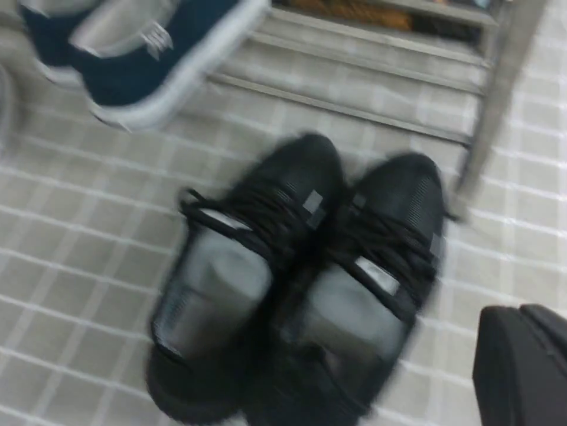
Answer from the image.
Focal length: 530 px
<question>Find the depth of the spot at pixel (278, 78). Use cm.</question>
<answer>roughly 58.8 centimetres</answer>
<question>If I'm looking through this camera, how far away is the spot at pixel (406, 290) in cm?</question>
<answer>roughly 36.1 centimetres</answer>
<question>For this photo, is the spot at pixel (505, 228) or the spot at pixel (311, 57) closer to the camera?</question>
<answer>the spot at pixel (505, 228)</answer>
